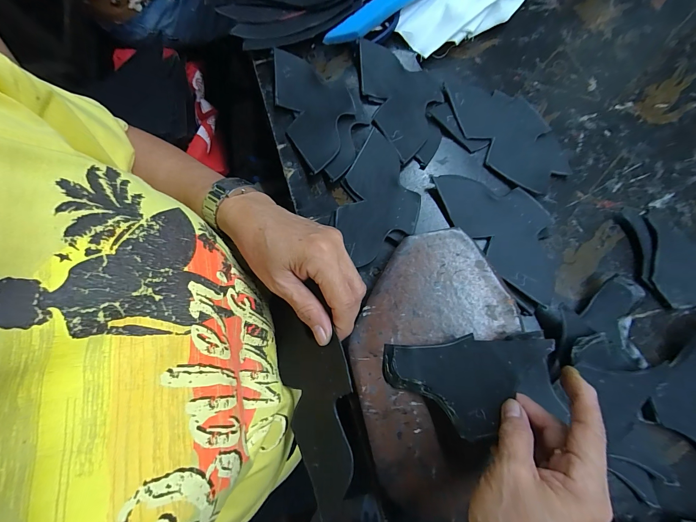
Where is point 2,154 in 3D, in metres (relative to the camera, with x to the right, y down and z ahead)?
(-0.170, -0.052, 0.151)

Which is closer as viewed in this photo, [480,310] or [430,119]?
[480,310]

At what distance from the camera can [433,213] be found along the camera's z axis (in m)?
0.36

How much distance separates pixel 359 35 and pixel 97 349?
435mm

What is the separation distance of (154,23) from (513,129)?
706mm

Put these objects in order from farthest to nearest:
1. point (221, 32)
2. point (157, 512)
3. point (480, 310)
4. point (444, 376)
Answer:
1. point (221, 32)
2. point (480, 310)
3. point (444, 376)
4. point (157, 512)

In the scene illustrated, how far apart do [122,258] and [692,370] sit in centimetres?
50.7

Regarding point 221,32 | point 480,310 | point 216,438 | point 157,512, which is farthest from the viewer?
point 221,32

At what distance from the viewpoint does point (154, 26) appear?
0.62 metres

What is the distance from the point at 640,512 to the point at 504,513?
21.8 centimetres

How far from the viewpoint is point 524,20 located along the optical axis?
0.42 m

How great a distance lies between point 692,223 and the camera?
349 millimetres

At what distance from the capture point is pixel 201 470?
17.9cm

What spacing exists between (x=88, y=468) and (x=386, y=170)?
1.121ft

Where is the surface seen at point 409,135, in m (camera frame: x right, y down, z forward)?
(0.075, -0.153, 0.375)

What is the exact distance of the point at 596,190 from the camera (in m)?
0.36

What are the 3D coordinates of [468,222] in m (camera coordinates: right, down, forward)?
(0.137, -0.043, 0.349)

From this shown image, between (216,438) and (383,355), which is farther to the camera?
(383,355)

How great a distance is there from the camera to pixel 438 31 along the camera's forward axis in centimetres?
38.9

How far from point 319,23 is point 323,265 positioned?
14.44 inches

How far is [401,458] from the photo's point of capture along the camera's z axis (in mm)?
284

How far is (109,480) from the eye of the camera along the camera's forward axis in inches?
5.72

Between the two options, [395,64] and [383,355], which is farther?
[395,64]
